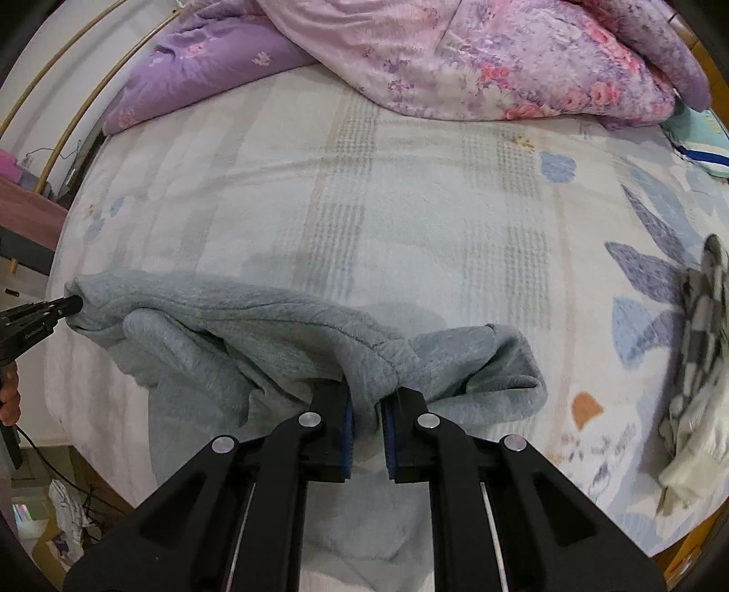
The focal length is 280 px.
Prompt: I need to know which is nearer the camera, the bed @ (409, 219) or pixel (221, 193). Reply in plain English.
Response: The bed @ (409, 219) is in front.

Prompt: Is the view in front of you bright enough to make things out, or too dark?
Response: Bright enough to see clearly

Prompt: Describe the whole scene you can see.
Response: A grey garment lies bunched up on a pale, patterned sheet, with my black gripper jaws reaching in from the bottom and another black gripper holding the garment at the left. Purple and pink floral bedding is heaped along the top. Some checked and cream fabric sits at the right edge.

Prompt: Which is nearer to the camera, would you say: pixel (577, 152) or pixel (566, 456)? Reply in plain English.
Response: It looks like pixel (566, 456) is nearer.

